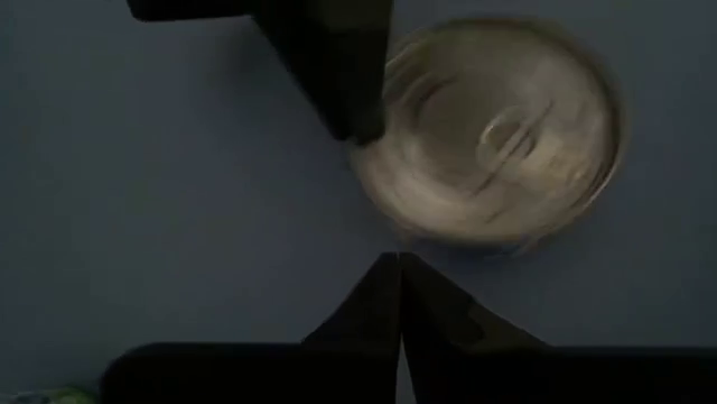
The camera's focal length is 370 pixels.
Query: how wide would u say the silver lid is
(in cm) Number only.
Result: 7.9
